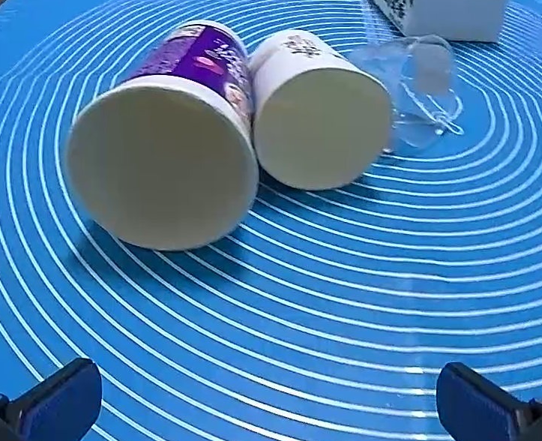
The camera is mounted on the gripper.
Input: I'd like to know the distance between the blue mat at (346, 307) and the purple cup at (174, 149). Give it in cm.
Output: approximately 9.5 centimetres
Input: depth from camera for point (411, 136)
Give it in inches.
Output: approximately 12.0 inches
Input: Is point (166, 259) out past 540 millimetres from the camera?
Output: no
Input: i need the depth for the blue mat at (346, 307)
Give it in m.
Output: approximately 0.229 metres
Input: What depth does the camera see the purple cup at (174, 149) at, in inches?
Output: approximately 8.5 inches
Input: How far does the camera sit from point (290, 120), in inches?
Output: approximately 10.0 inches
